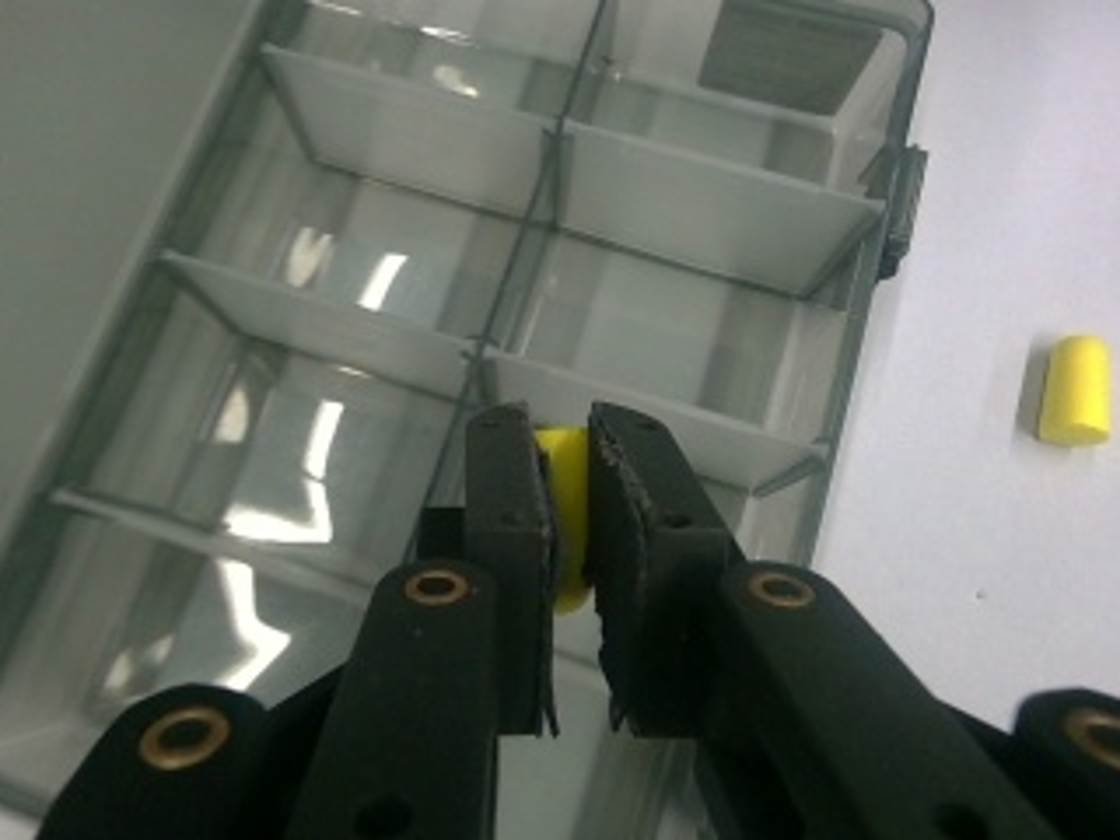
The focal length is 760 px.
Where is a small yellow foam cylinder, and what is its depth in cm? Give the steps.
Pixel: (1079, 376)
Opposite edges: (1074, 337), (1074, 446)
Size in pixels = 446 − 337 = 109 px
Actual size ≈ 2.4 cm
Depth = focal length × actual size / size in pixels = 760 × 2.4 / 109 = 16.7 cm
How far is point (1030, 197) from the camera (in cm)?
18.6
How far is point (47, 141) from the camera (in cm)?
19.7
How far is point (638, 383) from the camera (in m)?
0.177
